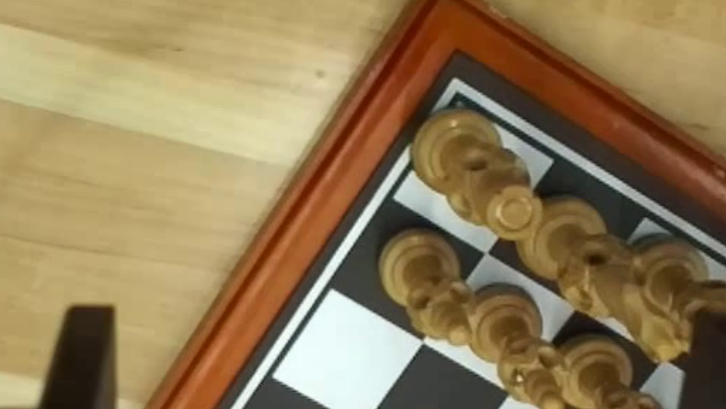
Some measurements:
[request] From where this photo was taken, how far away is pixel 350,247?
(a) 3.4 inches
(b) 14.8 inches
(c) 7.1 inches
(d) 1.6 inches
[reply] b
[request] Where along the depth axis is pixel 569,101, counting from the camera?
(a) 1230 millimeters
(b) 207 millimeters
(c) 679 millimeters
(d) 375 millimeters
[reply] d
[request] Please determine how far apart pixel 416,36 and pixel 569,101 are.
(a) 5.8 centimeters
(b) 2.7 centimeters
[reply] a
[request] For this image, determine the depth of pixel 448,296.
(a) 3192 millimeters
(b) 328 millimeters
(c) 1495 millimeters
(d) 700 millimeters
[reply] b
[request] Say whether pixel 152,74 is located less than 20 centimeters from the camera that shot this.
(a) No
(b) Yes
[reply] a
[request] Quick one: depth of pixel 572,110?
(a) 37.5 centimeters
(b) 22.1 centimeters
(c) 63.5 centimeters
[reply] a
